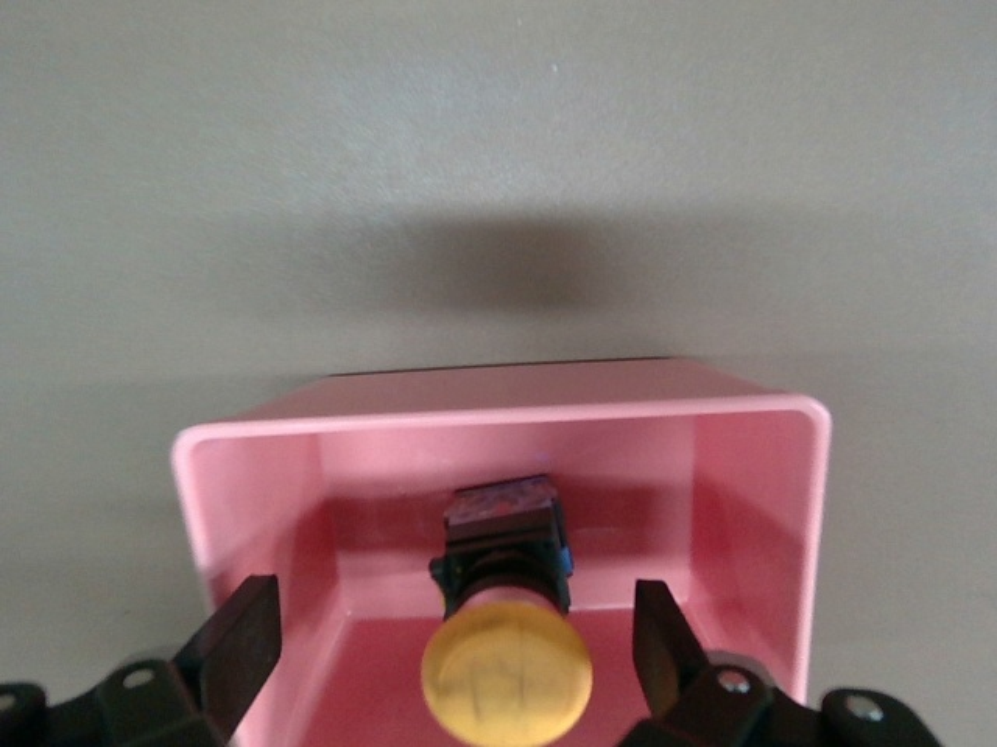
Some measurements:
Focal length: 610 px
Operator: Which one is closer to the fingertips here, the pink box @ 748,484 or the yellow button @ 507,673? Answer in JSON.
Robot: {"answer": "yellow button"}
